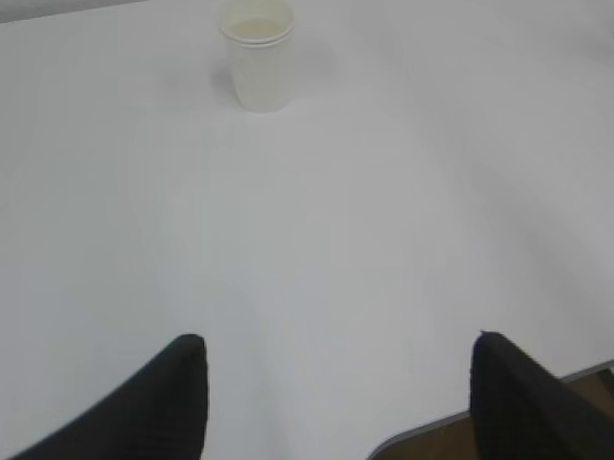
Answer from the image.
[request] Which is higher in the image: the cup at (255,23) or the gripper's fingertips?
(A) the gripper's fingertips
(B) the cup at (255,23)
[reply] (B) the cup at (255,23)
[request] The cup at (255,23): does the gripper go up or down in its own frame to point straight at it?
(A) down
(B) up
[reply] (B) up
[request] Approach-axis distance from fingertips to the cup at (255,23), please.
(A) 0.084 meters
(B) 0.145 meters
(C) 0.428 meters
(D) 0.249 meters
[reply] (C) 0.428 meters
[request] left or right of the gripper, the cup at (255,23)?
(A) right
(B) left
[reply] (B) left
